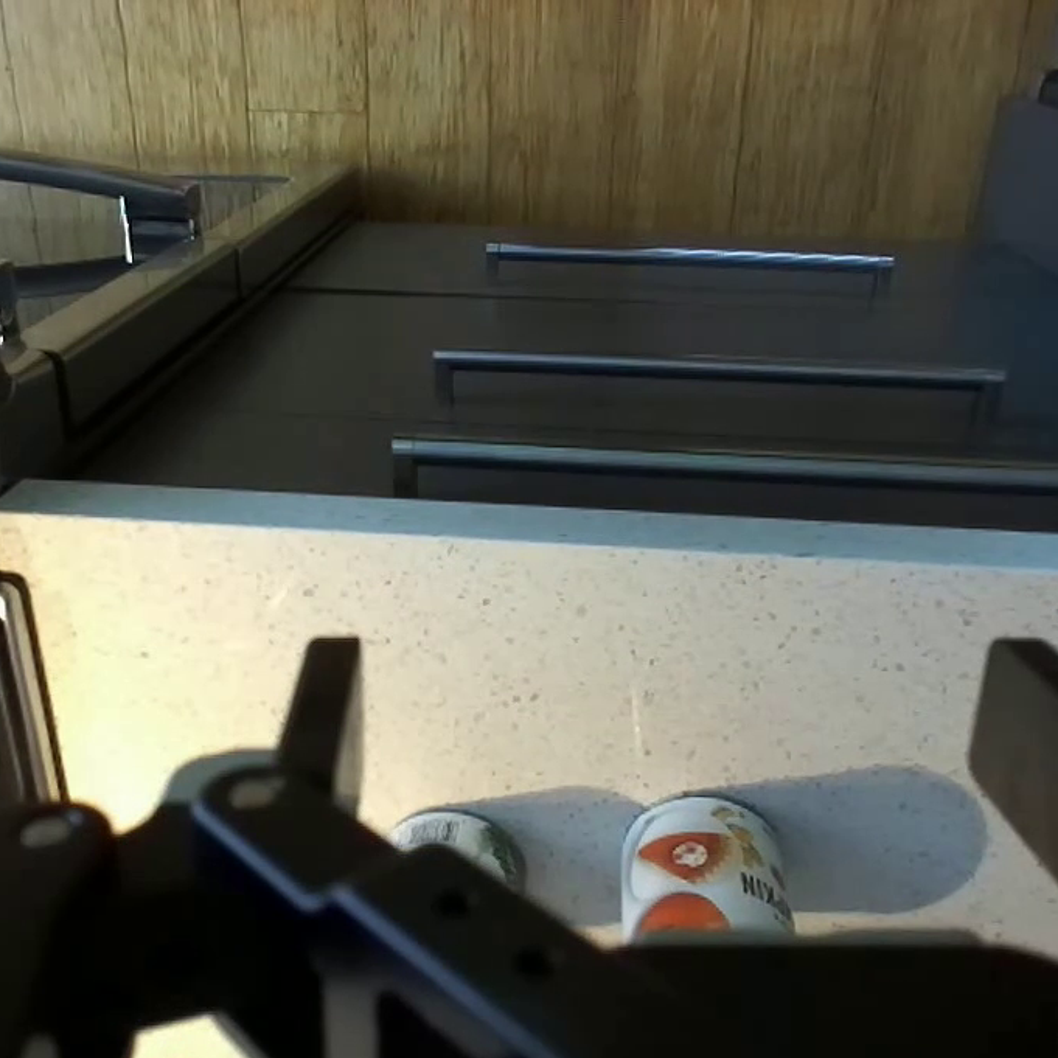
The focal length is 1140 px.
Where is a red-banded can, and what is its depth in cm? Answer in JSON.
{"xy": [701, 852], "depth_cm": 48.5}
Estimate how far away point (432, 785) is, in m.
0.538
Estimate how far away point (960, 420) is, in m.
0.634
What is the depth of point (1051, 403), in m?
0.674
